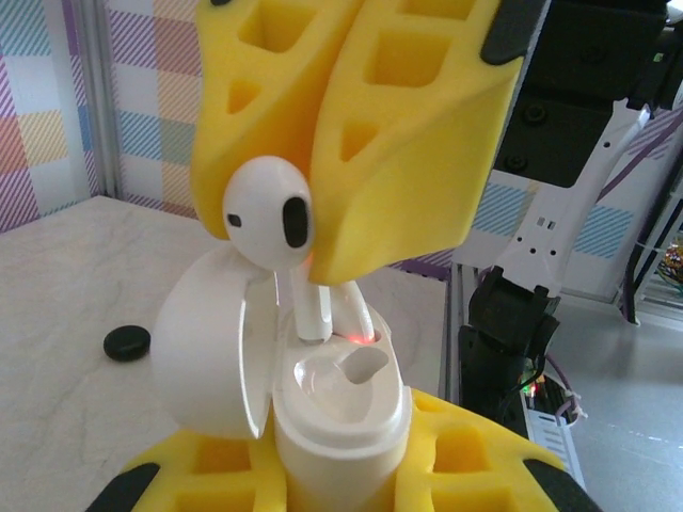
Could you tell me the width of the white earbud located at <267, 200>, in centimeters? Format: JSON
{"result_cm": 1.2}

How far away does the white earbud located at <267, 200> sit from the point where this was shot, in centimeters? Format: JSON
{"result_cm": 5.1}

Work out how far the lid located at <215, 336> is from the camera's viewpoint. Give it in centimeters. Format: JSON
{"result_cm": 5.6}

